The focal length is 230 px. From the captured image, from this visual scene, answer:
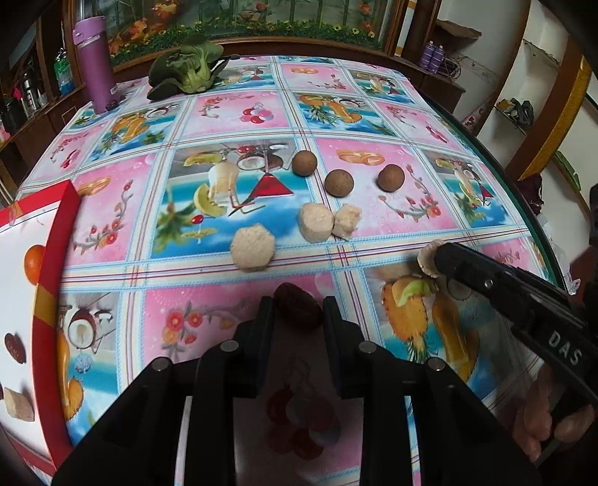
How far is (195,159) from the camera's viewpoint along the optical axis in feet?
0.612

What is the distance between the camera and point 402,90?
1.238ft

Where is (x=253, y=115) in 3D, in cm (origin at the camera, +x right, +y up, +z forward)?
(-5.1, 15.4, 23.7)

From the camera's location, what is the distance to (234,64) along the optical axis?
34.5 cm

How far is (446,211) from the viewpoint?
19.1cm

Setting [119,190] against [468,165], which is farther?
[468,165]

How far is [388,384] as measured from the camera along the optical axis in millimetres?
57

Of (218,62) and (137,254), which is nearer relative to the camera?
(137,254)

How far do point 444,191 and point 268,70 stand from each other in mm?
369

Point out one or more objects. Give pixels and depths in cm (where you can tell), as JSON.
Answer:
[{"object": "dark red date", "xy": [298, 305], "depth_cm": 11.5}, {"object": "red-rimmed white tray", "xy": [56, 262]}, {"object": "green leafy vegetable", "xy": [187, 67], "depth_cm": 22.8}, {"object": "purple bottle", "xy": [95, 64]}]

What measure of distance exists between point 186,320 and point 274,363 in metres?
0.055

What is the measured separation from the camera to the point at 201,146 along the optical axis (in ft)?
0.649

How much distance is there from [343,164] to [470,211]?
6.04 inches

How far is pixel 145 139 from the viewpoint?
0.669ft

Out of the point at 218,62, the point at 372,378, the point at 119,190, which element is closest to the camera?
the point at 372,378

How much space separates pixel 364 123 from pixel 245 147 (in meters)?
0.162

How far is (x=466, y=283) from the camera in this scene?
9.8cm

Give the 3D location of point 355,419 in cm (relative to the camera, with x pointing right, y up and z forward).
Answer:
(3.2, -9.3, 9.5)
